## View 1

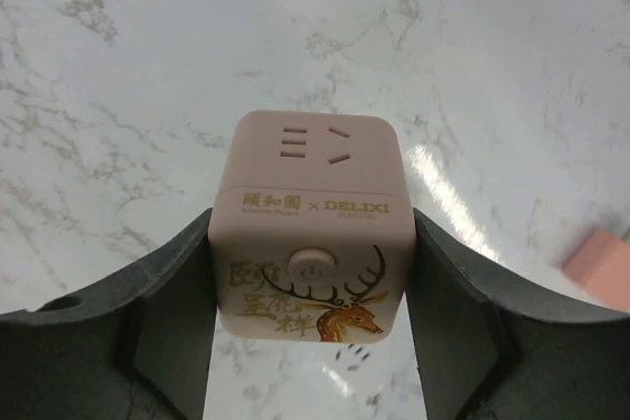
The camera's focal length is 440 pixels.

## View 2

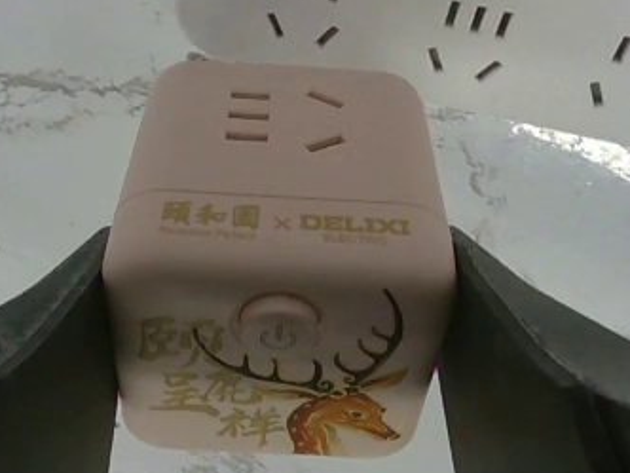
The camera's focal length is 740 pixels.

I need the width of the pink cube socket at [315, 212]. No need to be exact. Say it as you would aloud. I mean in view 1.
fifty-three millimetres
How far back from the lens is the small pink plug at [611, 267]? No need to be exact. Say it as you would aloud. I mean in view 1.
two hundred eighty-eight millimetres
